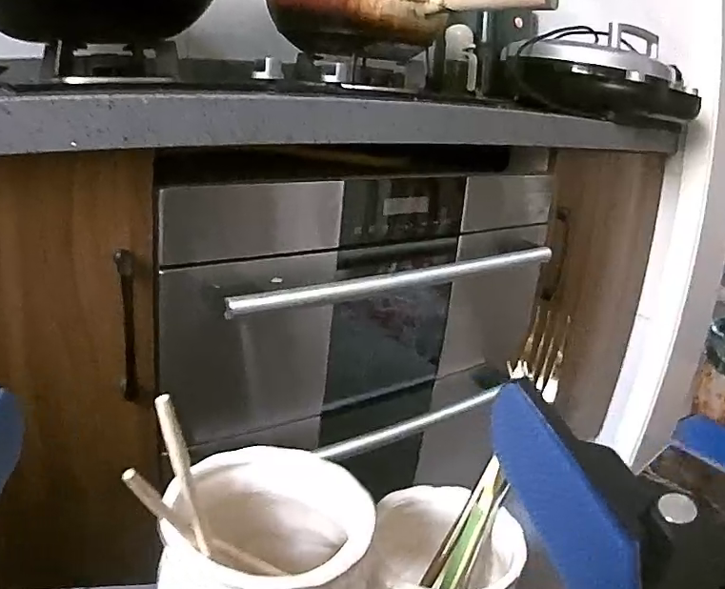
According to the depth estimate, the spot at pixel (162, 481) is sixty centimetres from the camera.
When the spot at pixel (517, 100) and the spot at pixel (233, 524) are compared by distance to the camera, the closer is the spot at pixel (233, 524).
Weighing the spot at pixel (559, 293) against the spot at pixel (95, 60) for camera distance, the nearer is the spot at pixel (95, 60).
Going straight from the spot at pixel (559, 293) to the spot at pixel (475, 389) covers twenty-two centimetres.
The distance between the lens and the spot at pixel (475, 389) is eighty-nine centimetres.
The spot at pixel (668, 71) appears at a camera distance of eighty-nine centimetres.
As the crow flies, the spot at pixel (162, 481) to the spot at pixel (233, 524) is forty centimetres.
